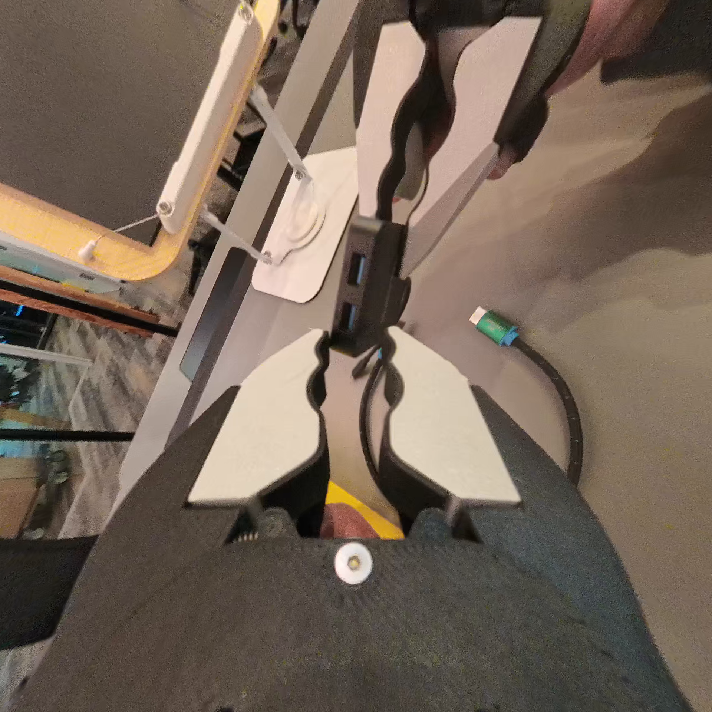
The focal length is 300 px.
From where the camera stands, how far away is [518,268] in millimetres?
252

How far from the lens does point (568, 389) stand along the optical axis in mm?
206

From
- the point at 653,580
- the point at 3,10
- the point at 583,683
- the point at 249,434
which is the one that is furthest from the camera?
the point at 3,10

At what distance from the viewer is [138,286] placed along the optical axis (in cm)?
305.5

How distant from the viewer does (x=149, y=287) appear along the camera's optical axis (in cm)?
286.1

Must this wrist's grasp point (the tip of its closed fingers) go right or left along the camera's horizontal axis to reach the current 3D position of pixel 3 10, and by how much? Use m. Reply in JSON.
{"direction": "left", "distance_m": 0.317}

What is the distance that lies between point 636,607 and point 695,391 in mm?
204

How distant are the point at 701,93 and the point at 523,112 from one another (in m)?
0.215

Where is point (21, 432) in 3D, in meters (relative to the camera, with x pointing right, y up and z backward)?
(-1.481, -0.337, -1.322)

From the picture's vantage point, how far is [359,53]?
0.139m

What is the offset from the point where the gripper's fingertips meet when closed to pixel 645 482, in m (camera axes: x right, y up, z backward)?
(0.174, -0.087, -0.038)

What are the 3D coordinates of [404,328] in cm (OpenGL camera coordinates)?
(4.9, 2.8, -30.5)

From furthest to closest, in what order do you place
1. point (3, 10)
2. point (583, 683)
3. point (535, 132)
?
point (3, 10), point (535, 132), point (583, 683)

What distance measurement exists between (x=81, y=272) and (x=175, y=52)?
3878 mm

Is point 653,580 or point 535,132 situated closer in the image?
point 535,132

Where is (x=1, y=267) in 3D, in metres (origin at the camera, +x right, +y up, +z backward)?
(-2.169, 0.539, -1.829)

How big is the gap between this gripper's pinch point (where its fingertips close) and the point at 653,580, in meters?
0.219

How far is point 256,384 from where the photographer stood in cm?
9.3

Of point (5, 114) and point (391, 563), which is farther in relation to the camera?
point (5, 114)

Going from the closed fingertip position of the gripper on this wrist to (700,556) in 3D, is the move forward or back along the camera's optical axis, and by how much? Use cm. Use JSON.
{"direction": "forward", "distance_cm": 1.9}

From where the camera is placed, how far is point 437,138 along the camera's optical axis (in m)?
0.170

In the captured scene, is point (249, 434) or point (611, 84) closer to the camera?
point (249, 434)

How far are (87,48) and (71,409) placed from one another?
4469mm

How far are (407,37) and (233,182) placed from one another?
212.3cm

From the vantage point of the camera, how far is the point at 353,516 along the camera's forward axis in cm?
10.6

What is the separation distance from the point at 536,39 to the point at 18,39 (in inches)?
17.20

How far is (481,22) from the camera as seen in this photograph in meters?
0.124
